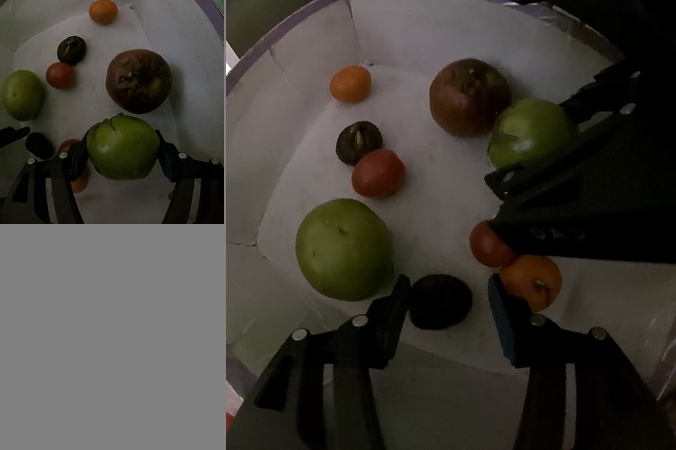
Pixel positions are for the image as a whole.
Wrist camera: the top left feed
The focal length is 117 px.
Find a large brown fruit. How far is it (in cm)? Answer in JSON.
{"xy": [138, 81], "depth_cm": 9.2}
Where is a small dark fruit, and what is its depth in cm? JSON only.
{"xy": [71, 49], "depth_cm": 12.6}
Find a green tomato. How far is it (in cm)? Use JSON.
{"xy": [122, 148], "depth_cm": 7.9}
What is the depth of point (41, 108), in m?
0.143
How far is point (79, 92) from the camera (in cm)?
14.7
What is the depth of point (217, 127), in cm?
7.4
